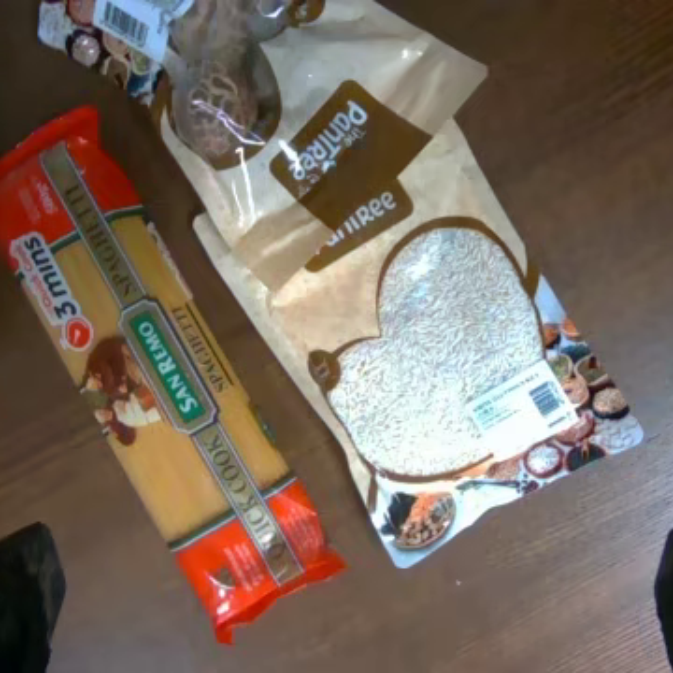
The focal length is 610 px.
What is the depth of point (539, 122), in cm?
34.0
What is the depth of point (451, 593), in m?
0.36
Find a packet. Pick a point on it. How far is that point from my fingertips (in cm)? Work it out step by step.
Where the fingertips would meet: at (359, 558), depth ≈ 9.5 cm
Packet: at (53, 197), depth ≈ 34.2 cm
Forward = object depth − fingertip depth = 34.2 − 9.5 = 24.7 cm
Right of the fingertips ≈ -17.4 cm
Down from the fingertips ≈ -11.3 cm
Straight-line distance = √(forward² + right² + down²) = √(24.7² + (-17.4)² + (-11.3)²) = 32.3 cm
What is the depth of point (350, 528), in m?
0.36
